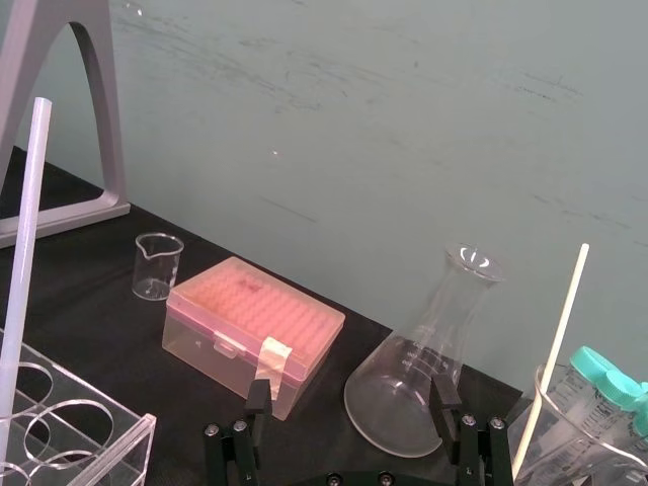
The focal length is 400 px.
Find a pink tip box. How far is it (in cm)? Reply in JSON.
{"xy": [254, 328], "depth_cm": 28.0}
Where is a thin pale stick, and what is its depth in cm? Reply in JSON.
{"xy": [558, 335], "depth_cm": 28.1}
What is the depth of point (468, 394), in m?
0.382
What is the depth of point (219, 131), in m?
0.714
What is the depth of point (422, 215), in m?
0.642
